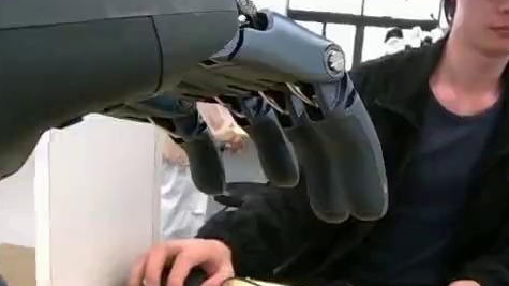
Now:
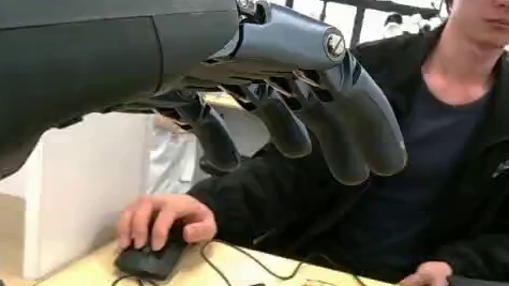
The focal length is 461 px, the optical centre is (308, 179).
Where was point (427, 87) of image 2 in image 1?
[436, 99]
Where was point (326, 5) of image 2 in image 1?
[325, 27]
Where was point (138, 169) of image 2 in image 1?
[150, 208]
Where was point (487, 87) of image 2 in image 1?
[497, 94]
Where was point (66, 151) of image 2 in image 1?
[74, 200]
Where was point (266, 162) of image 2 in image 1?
[279, 190]
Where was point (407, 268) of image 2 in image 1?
out of view
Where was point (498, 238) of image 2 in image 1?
out of view
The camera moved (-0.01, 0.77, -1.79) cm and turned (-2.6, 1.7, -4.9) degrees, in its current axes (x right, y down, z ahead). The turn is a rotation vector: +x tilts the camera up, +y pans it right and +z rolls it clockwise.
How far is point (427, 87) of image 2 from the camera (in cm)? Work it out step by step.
Match in image 1: (436, 99)
Lens distortion: small
Corrected for the turn = (436, 99) rotated by (2.6, -1.7, 4.9) degrees = (430, 89)
Disparity in x = 430 - 427 = 3 px, too small to triangulate
Estimated depth ~ 73.9 cm
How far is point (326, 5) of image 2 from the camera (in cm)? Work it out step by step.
Match in image 1: (325, 27)
Lens distortion: small
Corrected for the turn = (325, 27) rotated by (2.6, -1.7, 4.9) degrees = (326, 5)
Disparity in x = 326 - 326 = 0 px, too small to triangulate
Estimated depth ~ 544.9 cm
